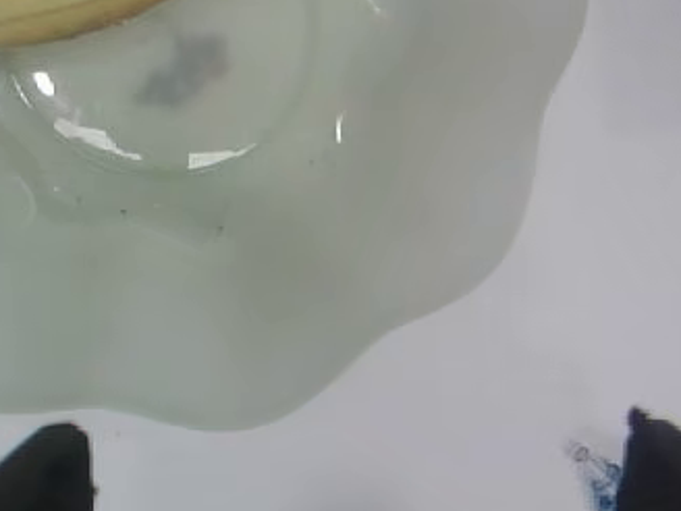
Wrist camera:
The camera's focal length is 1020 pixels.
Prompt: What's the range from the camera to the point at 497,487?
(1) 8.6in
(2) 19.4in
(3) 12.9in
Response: (3)

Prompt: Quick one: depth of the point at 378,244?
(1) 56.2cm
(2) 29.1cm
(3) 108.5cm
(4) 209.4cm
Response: (2)

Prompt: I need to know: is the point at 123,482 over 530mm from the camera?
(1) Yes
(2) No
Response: (2)

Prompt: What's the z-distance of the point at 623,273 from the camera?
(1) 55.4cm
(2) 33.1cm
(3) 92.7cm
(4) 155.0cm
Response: (2)

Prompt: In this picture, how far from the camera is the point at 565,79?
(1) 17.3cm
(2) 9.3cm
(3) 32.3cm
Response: (3)

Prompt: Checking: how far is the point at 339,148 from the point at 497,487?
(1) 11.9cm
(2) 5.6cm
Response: (1)

